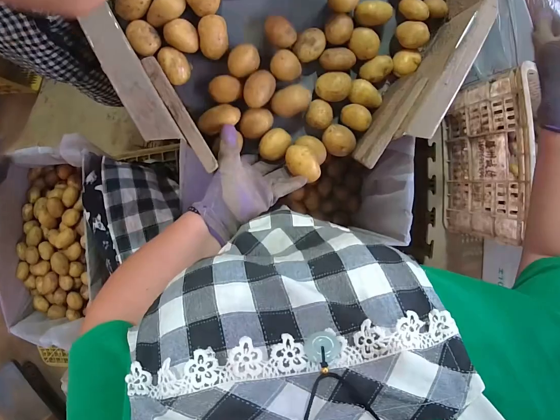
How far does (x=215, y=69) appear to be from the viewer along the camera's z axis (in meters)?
0.42

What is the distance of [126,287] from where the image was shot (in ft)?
0.92

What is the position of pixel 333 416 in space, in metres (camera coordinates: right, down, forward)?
(0.031, 0.118, 0.150)

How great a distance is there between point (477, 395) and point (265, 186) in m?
0.34

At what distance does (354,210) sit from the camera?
82.0 cm

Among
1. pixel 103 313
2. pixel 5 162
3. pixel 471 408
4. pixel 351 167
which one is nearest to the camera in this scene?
pixel 471 408

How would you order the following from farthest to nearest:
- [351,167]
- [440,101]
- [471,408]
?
1. [351,167]
2. [440,101]
3. [471,408]

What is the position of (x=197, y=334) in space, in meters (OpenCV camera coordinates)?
(-0.057, 0.084, 0.195)

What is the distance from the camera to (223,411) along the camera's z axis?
5.79 inches

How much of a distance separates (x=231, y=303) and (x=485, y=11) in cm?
50.5

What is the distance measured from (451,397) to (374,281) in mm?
101

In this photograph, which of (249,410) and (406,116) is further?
(406,116)

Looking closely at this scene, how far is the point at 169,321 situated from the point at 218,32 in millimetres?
353

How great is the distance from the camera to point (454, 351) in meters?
0.17

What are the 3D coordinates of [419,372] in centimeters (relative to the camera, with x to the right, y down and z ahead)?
(8.5, 9.7, 15.8)

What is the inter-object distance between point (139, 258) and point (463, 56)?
1.576ft

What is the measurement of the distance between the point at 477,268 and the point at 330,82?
64.6 cm

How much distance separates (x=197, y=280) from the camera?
235 mm

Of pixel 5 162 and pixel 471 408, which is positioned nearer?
pixel 471 408

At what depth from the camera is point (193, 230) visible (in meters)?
0.34

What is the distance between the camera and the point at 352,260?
23.6 centimetres

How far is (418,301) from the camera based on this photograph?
0.659ft
